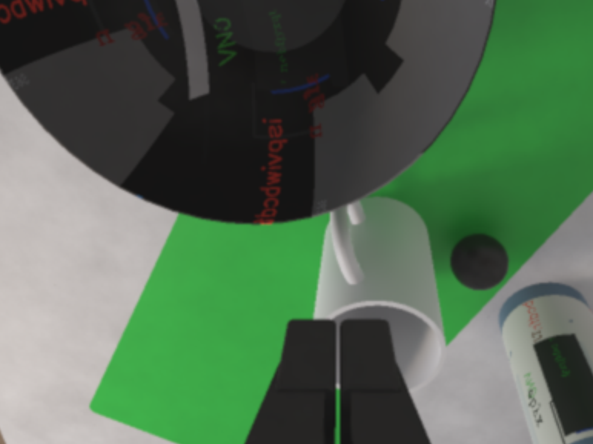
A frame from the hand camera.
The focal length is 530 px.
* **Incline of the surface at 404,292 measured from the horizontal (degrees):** 90
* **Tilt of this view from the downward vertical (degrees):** 34
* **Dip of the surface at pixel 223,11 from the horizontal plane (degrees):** 0
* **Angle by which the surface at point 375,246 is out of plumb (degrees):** 0
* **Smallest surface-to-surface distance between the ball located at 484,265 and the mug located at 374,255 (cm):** 1.4
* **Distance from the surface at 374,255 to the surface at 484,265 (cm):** 8.6
